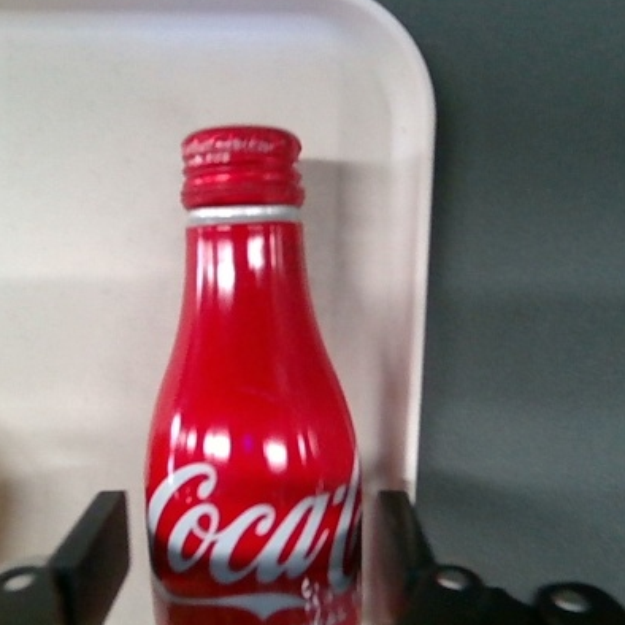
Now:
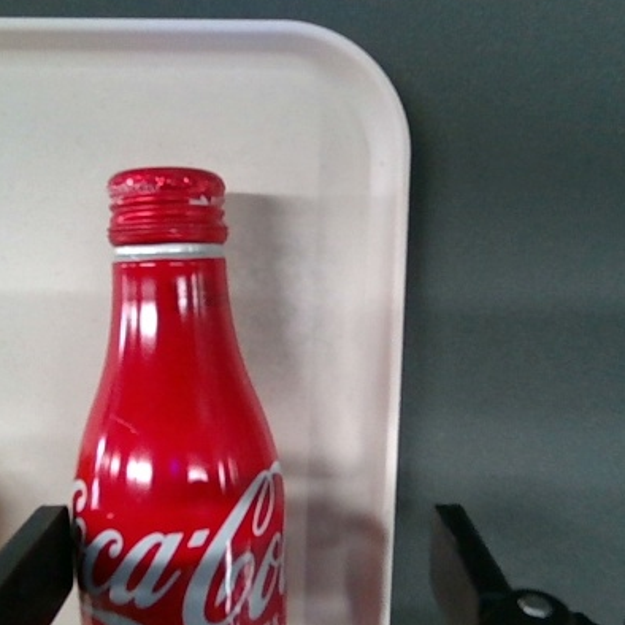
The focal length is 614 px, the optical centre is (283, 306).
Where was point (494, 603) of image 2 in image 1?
on the gripper
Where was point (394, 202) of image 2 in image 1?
[416, 169]
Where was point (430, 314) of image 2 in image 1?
[453, 287]
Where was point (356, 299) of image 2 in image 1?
[376, 270]
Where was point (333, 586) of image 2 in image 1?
hidden
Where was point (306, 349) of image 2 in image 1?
[324, 323]
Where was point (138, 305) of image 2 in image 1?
moved
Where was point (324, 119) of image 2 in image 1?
[344, 83]
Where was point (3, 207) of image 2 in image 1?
[13, 175]
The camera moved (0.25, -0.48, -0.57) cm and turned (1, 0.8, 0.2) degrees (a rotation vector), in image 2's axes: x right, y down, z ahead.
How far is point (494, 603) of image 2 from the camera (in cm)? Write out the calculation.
Match in image 1: it moves with the camera, so can't triangulate
Estimated depth ≈ 10.2 cm
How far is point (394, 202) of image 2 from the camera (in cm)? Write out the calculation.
Match in image 1: (416, 169)
Lens distortion: small
Corrected for the turn = (416, 169) rotated by (-1, -0.8, -0.2) degrees = (406, 180)
Disparity in y = 180 - 202 = -22 px
Pixels from centre = 180 - 306 = -126 px
Depth = (focal length × move down - pixels from centre × move ahead) / disparity = (614 × (-0.48) - (-126) × (-0.57)) / (-22) = (-294.72 - 71.82) / (-22) = -366.54 / (-22) = 16.7 cm
